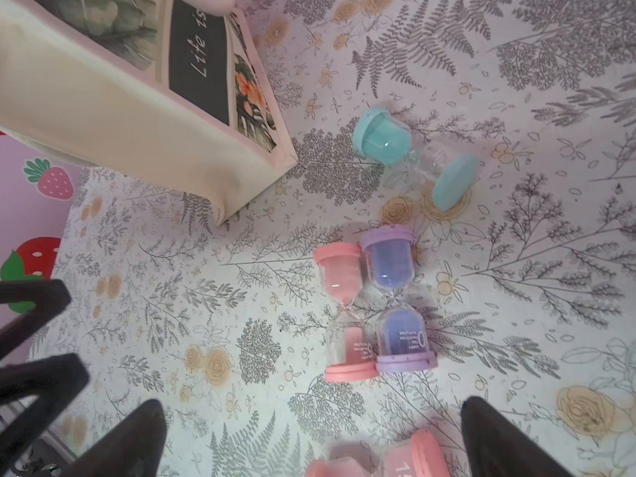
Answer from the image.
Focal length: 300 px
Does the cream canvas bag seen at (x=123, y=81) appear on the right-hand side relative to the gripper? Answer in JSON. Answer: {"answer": false}
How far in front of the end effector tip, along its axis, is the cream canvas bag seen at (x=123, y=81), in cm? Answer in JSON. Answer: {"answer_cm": 18.6}
